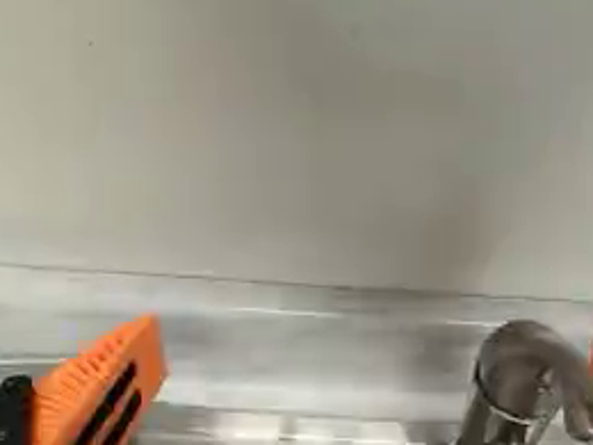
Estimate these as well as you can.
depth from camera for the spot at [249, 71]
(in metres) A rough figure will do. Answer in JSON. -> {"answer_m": 0.29}
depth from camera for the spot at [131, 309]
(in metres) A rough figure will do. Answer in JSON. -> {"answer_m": 0.42}
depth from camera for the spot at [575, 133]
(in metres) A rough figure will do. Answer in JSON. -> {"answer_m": 0.29}
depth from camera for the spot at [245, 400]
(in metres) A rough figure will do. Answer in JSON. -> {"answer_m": 0.46}
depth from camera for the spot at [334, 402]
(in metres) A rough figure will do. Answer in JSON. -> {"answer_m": 0.45}
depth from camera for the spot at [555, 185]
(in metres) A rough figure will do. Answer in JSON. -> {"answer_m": 0.32}
